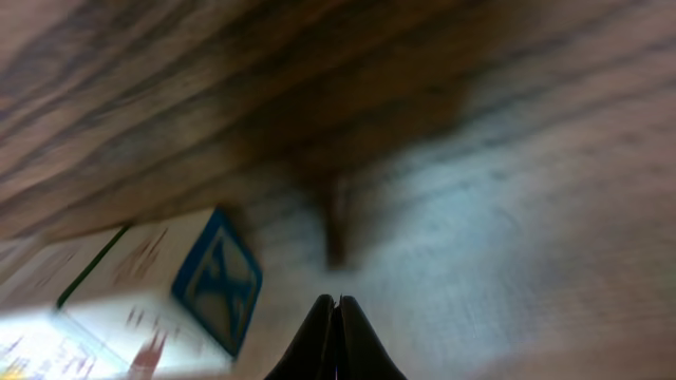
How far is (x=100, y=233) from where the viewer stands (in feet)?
0.334

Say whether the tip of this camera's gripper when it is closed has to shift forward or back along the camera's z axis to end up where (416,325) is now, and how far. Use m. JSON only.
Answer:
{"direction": "forward", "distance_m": 0.021}

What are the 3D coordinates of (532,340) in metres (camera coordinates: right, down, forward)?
(0.067, 0.052, 0.115)

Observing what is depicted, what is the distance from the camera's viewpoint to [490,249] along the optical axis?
0.307 ft

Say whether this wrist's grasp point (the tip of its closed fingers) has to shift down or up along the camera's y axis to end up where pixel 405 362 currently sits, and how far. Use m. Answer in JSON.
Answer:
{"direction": "down", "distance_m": 0.031}

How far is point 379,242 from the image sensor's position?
0.095 m

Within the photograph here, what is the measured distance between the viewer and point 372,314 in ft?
0.374

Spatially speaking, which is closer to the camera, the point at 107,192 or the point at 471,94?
the point at 471,94

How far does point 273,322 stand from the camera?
0.398 feet

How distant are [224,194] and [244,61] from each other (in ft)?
0.118

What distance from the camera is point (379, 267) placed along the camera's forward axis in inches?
3.98

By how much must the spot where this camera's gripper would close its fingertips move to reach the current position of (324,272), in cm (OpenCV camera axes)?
(-0.3, -0.9, 1.0)

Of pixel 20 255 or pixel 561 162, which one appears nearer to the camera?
pixel 561 162

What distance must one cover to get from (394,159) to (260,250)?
0.048 metres

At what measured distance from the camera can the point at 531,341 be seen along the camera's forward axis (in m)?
0.116

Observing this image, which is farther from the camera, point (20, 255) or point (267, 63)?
point (20, 255)

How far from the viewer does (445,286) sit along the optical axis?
0.104 meters

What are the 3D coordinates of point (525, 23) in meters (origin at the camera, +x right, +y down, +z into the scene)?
(0.035, -0.030, 0.062)

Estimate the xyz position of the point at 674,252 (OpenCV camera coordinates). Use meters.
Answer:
(0.088, 0.017, 0.089)

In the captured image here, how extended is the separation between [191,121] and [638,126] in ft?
0.318

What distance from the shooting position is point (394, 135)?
7.7cm

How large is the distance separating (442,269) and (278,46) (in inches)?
2.91

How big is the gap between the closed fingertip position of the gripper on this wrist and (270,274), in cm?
2.5

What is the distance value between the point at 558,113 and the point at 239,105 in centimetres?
6.8
